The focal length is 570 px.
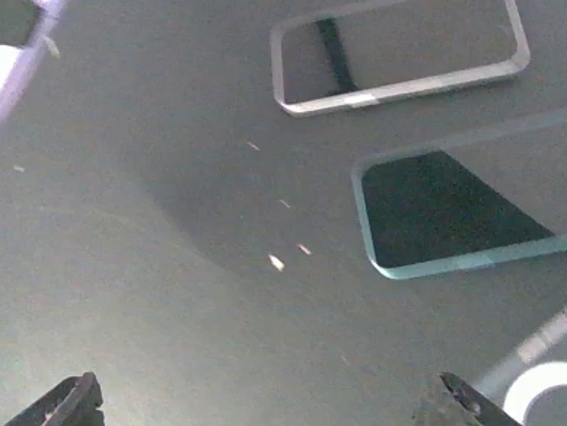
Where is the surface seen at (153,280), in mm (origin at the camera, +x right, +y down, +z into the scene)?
(-79, 41, 345)

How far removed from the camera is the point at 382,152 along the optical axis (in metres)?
0.34

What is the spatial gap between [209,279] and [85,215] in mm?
104

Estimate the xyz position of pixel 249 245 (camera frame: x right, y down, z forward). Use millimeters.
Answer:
(-20, 19, 339)

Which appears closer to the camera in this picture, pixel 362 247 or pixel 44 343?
pixel 362 247

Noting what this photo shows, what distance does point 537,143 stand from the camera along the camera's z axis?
0.32m

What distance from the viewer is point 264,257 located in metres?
0.33

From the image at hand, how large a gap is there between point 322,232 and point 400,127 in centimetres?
7.9

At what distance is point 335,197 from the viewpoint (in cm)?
33.8

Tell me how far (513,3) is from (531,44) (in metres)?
0.03

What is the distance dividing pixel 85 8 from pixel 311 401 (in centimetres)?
35.3

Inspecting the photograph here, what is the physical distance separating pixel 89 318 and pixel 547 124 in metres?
0.29

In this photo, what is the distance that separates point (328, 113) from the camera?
361 millimetres

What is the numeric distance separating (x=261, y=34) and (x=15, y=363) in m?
0.27

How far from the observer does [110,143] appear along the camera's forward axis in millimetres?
393

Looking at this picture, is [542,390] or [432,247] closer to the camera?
[542,390]

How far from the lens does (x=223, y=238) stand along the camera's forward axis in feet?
1.13

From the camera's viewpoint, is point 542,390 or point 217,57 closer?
point 542,390

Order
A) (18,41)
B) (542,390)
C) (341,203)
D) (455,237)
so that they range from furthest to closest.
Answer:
(341,203)
(455,237)
(542,390)
(18,41)

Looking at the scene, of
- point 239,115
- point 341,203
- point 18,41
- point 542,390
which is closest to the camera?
point 18,41

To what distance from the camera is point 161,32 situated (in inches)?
16.56

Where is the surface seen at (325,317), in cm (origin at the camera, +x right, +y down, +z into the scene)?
(2.3, 5.6, 31.3)

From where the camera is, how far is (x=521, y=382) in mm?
279
